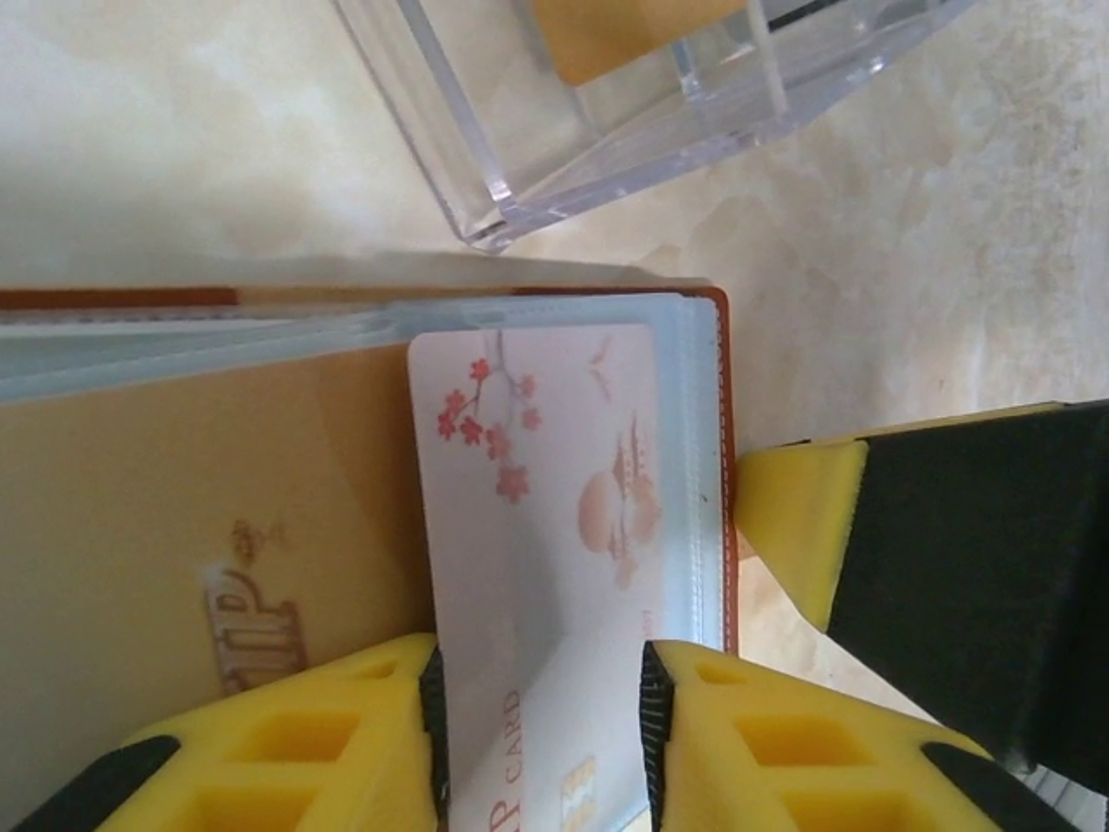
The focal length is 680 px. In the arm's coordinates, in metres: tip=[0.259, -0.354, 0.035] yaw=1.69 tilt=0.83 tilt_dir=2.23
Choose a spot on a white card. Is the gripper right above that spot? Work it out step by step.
White card: at (539, 487)
Going straight down, the gripper lands at: (512, 654)
Error right in the picture ≈ 0.005 m
Error up in the picture ≈ 0.024 m
Picture right, in the arm's axes = (cos(yaw), sin(yaw)) = (cos(1.69), sin(1.69)) = (-0.119, 0.993)
Picture up, in the arm's axes = (-sin(yaw), cos(yaw)) = (-0.993, -0.119)
Move = error right · picture right + error up · picture up = 0.005 · (-0.119, 0.993) + 0.024 · (-0.993, -0.119) = (-0.024, 0.002) m
Target = tip + move = (0.259, -0.354) + (-0.024, 0.002) = (0.235, -0.352) m
Length of the move = √((-0.024)² + 0.002²) = 0.024 m
Lined up (within 0.02 m)? 0.024 ≥ 0.02, so no
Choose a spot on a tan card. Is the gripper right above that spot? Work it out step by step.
Tan card: at (624, 32)
Going straight down, the gripper lands at: (512, 654)
Error right in the picture ≈ 0.012 m
Error up in the picture ≈ 0.088 m
Picture right, in the arm's axes = (cos(yaw), sin(yaw)) = (cos(1.69), sin(1.69)) = (-0.119, 0.993)
Picture up, in the arm's axes = (-sin(yaw), cos(yaw)) = (-0.993, -0.119)
Move = error right · picture right + error up · picture up = 0.012 · (-0.119, 0.993) + 0.088 · (-0.993, -0.119) = (-0.089, 0.001) m
Target = tip + move = (0.259, -0.354) + (-0.089, 0.001) = (0.170, -0.353) m
Length of the move = √((-0.089)² + 0.001²) = 0.089 m
Lined up (within 0.02 m)? 0.089 ≥ 0.02, so no
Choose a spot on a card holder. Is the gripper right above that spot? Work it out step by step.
Card holder: at (726, 383)
Going straight down, the gripper lands at: (512, 654)
Error right in the picture ≈ 0.062 m
Error up in the picture ≈ 0.039 m
Picture right, in the arm's axes = (cos(yaw), sin(yaw)) = (cos(1.69), sin(1.69)) = (-0.119, 0.993)
Picture up, in the arm's axes = (-sin(yaw), cos(yaw)) = (-0.993, -0.119)
Move = error right · picture right + error up · picture up = 0.062 · (-0.119, 0.993) + 0.039 · (-0.993, -0.119) = (-0.046, 0.057) m
Target = tip + move = (0.259, -0.354) + (-0.046, 0.057) = (0.213, -0.297) m
Length of the move = √((-0.046)² + 0.057²) = 0.073 m
Lined up (within 0.02 m)? 0.073 ≥ 0.02, so no
